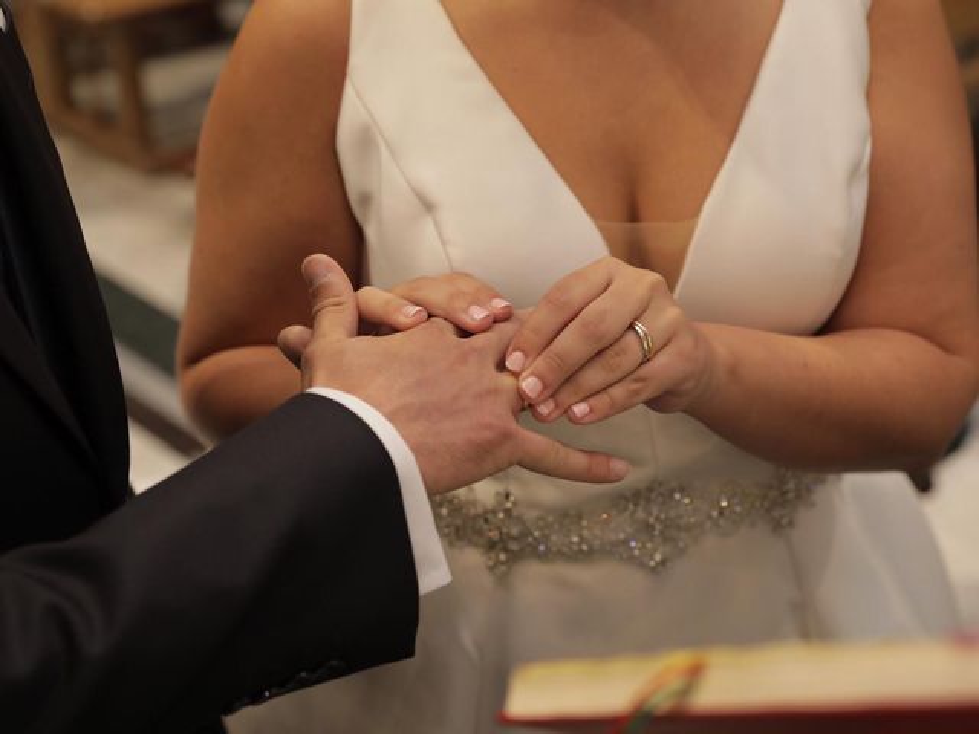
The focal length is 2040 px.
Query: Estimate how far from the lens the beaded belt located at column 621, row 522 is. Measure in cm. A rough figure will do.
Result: about 108 centimeters
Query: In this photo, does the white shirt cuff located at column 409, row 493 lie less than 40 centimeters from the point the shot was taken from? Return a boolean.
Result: false
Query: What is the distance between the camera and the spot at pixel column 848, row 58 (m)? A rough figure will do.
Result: about 1.07 meters
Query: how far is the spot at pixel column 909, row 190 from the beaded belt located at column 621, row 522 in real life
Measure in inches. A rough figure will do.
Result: about 9 inches
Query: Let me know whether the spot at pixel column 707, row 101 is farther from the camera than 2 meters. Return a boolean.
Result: false
